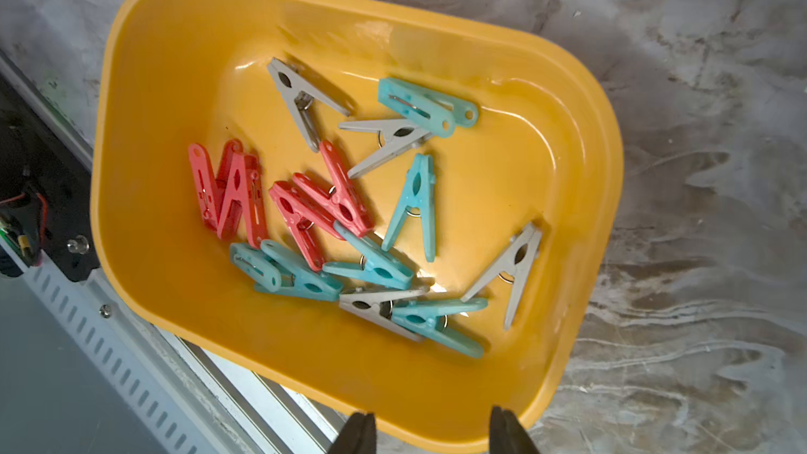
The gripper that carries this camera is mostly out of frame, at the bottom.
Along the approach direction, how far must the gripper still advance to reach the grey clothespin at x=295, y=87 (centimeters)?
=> 16.1
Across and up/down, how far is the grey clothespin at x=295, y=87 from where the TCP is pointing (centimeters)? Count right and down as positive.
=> -8.3, -6.0
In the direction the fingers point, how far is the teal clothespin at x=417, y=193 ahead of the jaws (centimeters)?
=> 12.9
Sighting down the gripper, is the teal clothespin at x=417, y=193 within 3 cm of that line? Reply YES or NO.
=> YES
